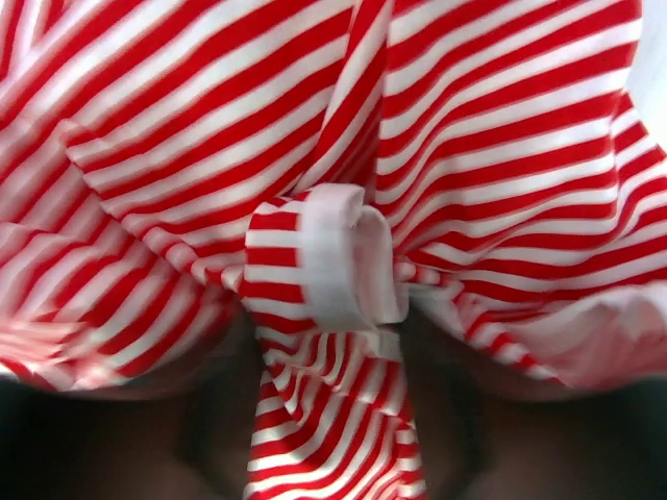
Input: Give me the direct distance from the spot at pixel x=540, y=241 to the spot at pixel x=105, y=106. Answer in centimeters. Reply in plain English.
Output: The actual distance between the spot at pixel x=540, y=241 and the spot at pixel x=105, y=106 is close to 12.9 centimetres.
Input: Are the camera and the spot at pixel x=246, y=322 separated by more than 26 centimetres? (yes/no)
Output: no
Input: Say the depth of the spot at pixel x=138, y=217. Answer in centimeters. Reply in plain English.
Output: The camera's distance to the spot at pixel x=138, y=217 comes out to 12.1 centimetres.
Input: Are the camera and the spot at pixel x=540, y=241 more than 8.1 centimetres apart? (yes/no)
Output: yes
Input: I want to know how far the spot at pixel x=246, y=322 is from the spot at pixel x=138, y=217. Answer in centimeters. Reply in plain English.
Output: The distance from the spot at pixel x=246, y=322 to the spot at pixel x=138, y=217 is 4.6 centimetres.
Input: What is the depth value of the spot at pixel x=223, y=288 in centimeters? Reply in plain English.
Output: The z-distance from the camera to the spot at pixel x=223, y=288 is 11.9 centimetres.
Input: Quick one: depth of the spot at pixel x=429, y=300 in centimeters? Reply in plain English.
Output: The distance from the camera to the spot at pixel x=429, y=300 is 12.2 centimetres.
